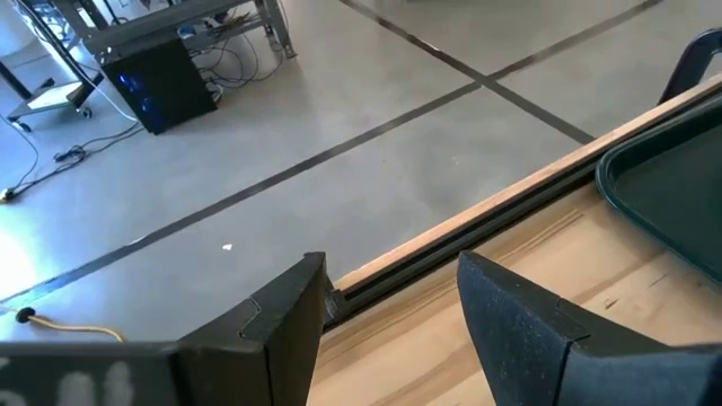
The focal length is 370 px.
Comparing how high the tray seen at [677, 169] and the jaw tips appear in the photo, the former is higher.
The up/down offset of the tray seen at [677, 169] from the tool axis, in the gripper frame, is 0.038 m down.
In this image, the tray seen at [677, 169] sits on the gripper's right.
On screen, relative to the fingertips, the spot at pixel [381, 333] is lower.
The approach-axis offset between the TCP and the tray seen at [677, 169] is 0.271 m.
